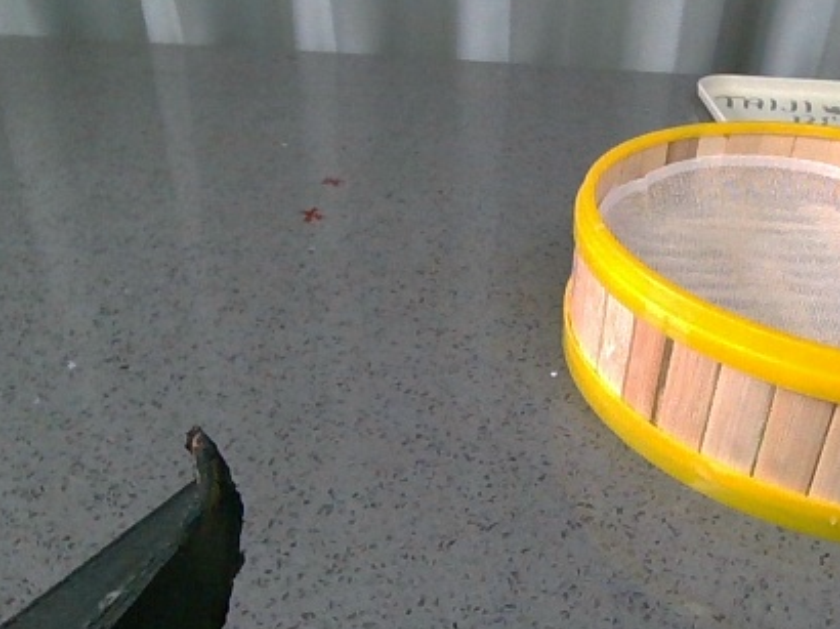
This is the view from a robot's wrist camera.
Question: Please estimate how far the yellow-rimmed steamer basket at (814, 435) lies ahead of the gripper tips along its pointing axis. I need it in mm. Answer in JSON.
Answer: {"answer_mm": 117}

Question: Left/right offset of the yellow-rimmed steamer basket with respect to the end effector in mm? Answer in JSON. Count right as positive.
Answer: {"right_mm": 85}

